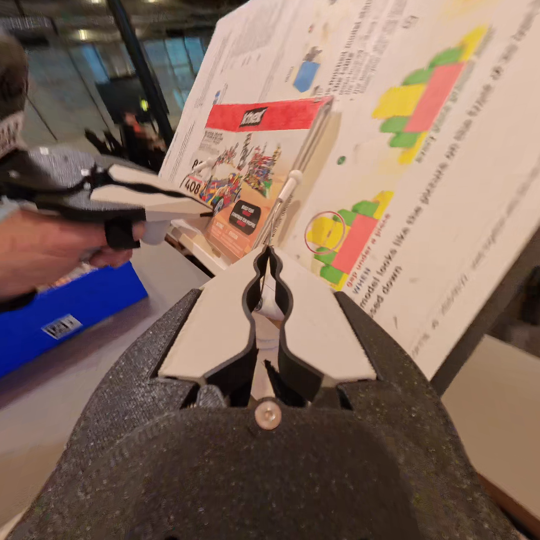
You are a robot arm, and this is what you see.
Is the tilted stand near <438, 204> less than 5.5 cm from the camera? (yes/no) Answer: no
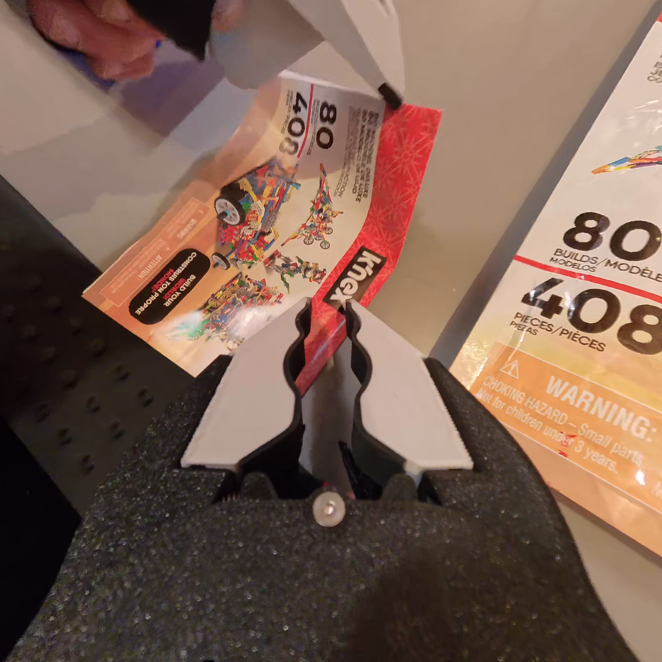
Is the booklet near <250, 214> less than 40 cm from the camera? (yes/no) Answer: yes
